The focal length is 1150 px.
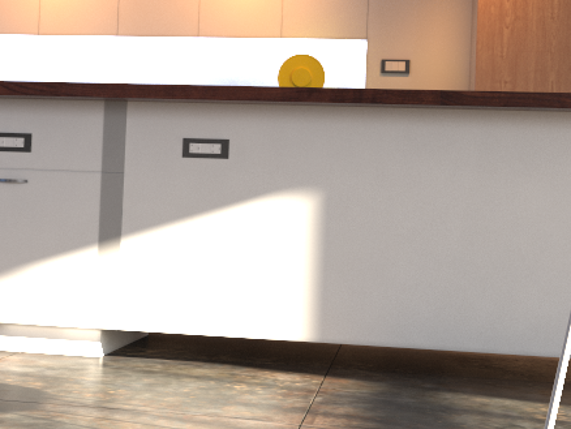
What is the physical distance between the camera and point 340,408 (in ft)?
10.8

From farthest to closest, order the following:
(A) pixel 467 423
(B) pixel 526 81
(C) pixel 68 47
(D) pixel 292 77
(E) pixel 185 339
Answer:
(C) pixel 68 47
(D) pixel 292 77
(B) pixel 526 81
(E) pixel 185 339
(A) pixel 467 423

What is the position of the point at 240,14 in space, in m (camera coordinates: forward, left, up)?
(6.66, 0.26, 1.15)

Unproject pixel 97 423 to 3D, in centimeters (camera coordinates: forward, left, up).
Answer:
(287, 47, -52)

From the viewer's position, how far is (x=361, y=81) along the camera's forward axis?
6828 mm

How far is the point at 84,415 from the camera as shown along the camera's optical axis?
296 cm

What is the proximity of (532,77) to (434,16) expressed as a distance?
841mm

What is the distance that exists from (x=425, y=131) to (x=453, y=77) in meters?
2.71

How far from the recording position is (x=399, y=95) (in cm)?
380

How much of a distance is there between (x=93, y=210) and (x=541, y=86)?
2811 millimetres

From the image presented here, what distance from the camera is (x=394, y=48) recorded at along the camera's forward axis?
657cm

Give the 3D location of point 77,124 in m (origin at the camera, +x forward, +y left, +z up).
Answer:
(4.03, 0.74, 0.32)

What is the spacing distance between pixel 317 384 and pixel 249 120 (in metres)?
0.93

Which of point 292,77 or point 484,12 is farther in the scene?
point 292,77

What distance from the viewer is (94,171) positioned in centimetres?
403

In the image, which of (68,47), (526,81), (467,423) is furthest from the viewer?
(68,47)

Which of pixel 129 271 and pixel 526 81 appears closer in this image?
pixel 129 271

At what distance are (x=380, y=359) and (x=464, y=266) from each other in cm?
71

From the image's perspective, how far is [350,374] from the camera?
3.98 meters

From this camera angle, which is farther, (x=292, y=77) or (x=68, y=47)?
(x=68, y=47)

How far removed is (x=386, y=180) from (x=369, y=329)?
0.50m

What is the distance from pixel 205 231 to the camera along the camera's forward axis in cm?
399

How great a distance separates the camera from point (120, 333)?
172 inches
